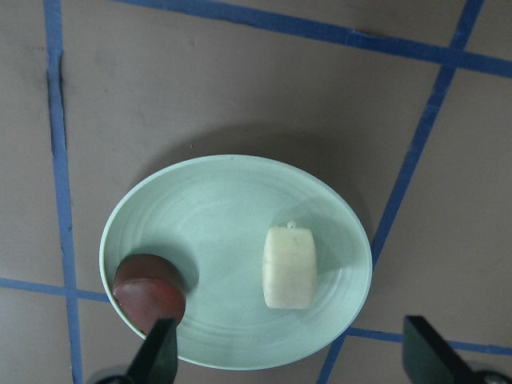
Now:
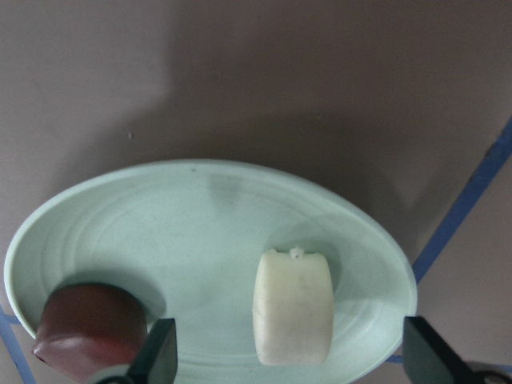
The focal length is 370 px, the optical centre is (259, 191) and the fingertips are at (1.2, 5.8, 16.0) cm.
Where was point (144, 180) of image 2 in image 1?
[197, 173]
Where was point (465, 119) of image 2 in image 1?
[389, 135]
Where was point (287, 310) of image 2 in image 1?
[285, 257]
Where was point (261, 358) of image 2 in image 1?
[267, 297]
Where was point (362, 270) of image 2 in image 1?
[336, 243]
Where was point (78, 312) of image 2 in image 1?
[143, 268]
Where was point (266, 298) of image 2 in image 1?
[272, 250]
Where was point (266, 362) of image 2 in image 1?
[271, 301]
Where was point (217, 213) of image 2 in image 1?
[240, 199]
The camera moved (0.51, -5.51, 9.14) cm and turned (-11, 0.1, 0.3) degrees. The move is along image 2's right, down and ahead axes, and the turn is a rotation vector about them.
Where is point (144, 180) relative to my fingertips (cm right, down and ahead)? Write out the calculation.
In image 1: (197, 173)
Lens distortion: small
Corrected for the turn = (197, 173) rotated by (11, -0.1, -0.3) degrees = (194, 101)
Disparity in y = 101 - 180 = -79 px
Pixels from centre = 101 - 191 = -90 px
Depth = (focal length * move down - pixels from centre * move ahead) / disparity = (370 * (-5.51) - (-90) * 9.14) / (-79) = (-2038.7 - (-822.6)) / (-79) = -1216.1 / (-79) = 15.4 cm
Right of the camera = (x - centre x) * depth / focal length = (144 - 259) * 15.4 / 370 = -4.8 cm
Down from the camera = (y - centre y) * depth / focal length = (180 - 191) * 15.4 / 370 = -0.5 cm
From the fingertips = (right, down, depth) - fingertips = (-4.8, -0.5, 15.4) - (1.2, 5.8, 16.0) = (-6.0, -6.3, -0.6) cm
Is that point where the fingertips would close? no
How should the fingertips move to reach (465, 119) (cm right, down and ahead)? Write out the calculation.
In image 1: (389, 135)
Lens distortion: small
Corrected for the turn = (389, 135) rotated by (11, -0.1, -0.3) degrees = (394, 59)
Disparity in x = 394 - 465 = -71 px
Pixels from centre = 394 - 259 = 135 px
Depth = (focal length * move right - pixels from centre * move ahead) / disparity = (370 * 0.51 - 135 * 9.14) / (-71) = (188.7 - 1233.9) / (-71) = -1045.2 / (-71) = 14.7 cm
Right of the camera = (x - centre x) * depth / focal length = (465 - 259) * 14.7 / 370 = 8.2 cm
Down from the camera = (y - centre y) * depth / focal length = (119 - 191) * 14.7 / 370 = -2.9 cm
From the fingertips = (right, down, depth) - fingertips = (8.2, -2.9, 14.7) - (1.2, 5.8, 16.0) = (7.0, -8.7, -1.3) cm
Is that point where the fingertips would close? no
